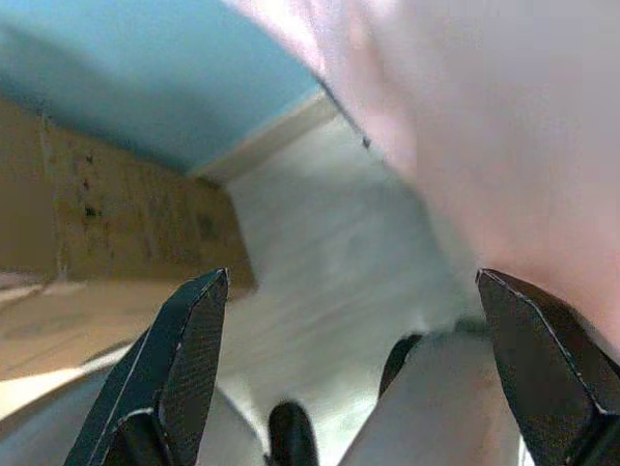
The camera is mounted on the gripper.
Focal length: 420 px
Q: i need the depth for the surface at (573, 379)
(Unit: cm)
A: 7
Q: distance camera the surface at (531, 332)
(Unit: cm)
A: 8
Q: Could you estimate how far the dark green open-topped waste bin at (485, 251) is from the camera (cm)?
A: no dark green open-topped waste bin in view
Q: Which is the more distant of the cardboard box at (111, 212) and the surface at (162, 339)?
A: cardboard box at (111, 212)
